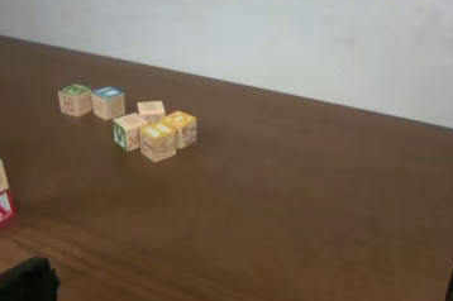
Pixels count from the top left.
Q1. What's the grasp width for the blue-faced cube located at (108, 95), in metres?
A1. 0.039

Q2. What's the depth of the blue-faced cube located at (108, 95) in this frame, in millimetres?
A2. 515

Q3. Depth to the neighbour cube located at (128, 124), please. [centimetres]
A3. 45.5

